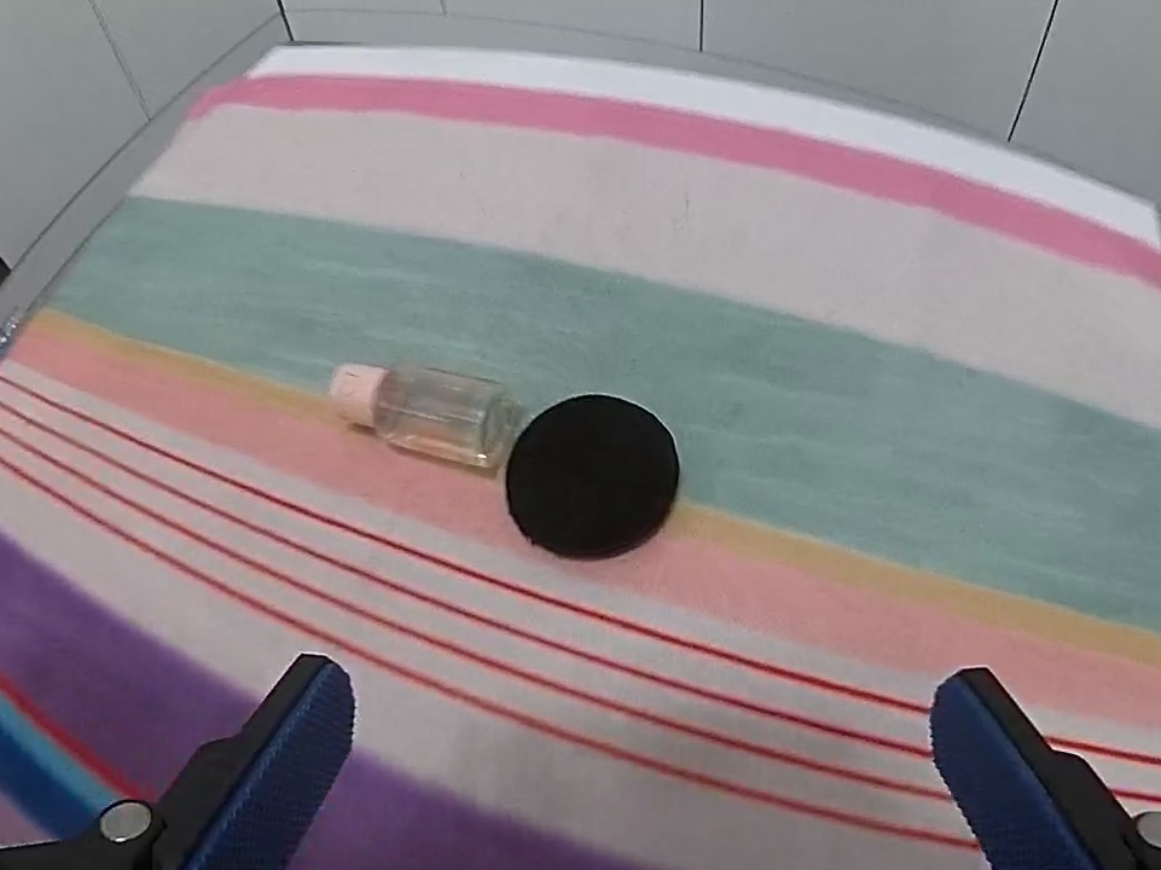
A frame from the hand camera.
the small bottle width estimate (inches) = 1
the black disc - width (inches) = 2
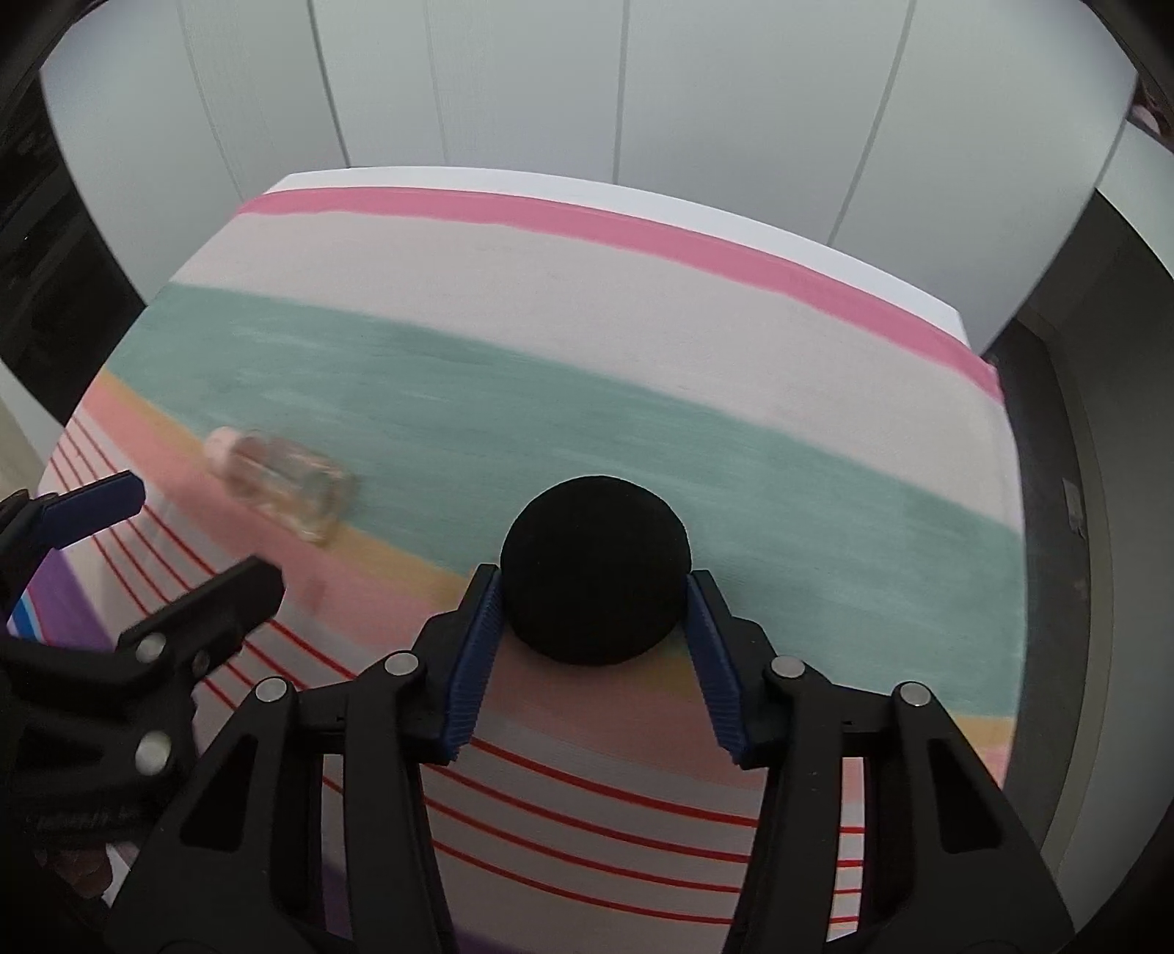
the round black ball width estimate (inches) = 2
